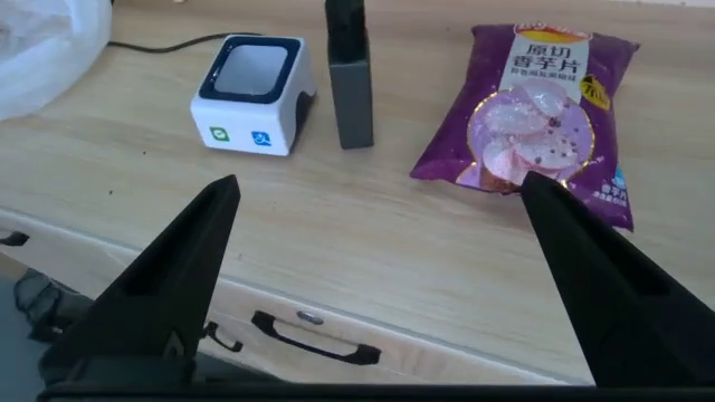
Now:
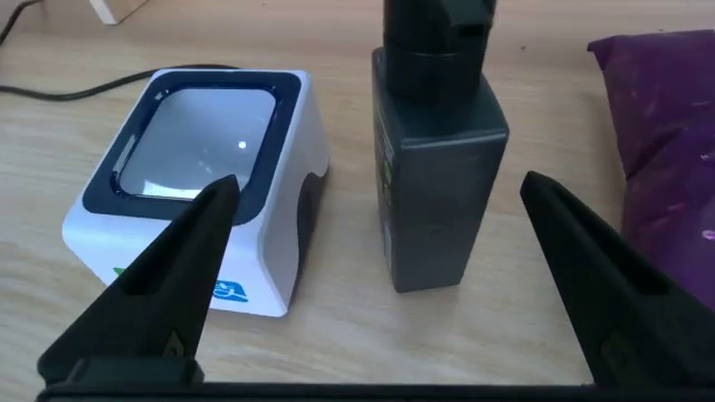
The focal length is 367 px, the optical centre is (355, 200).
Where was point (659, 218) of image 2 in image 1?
[457, 110]
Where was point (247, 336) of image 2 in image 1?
[270, 165]
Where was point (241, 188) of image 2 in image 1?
[269, 90]
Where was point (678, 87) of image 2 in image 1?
[490, 52]
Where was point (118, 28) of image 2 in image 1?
[184, 6]
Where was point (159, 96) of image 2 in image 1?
[229, 49]
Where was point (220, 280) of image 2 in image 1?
[258, 132]
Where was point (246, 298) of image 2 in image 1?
[270, 143]
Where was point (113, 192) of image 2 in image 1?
[213, 91]
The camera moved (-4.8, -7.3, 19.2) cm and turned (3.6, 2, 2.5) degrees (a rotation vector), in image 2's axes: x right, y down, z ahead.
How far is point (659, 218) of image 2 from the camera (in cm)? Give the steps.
Match in image 1: (457, 110)
Lens distortion: small
Corrected for the turn = (457, 110) rotated by (-3.6, -2, -2.5) degrees = (439, 131)
Shift in x = 439 − 659 = -220 px
Pixels from centre = 439 − 355 = 84 px
Depth = (focal length × move right − pixels from centre × move ahead) ÷ shift = (367 × (-4.8) − 84 × 19.2) ÷ (-220) = (-1761.6 − 1612.8) ÷ (-220) = -3374.4 ÷ (-220) = 15.3 cm
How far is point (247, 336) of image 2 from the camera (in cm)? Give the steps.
Match in image 1: (270, 165)
Lens distortion: small
Corrected for the turn = (270, 165) rotated by (-3.6, -2, -2.5) degrees = (256, 192)
Shift in y = 192 − 336 = -144 px
Pixels from centre = 192 − 200 = -8 px
Depth = (focal length × move down − pixels from centre × move ahead) ÷ shift = (367 × (-7.3) − (-8) × 19.2) ÷ (-144) = (-2679.1 − (-153.6)) ÷ (-144) = -2525.5 ÷ (-144) = 17.5 cm
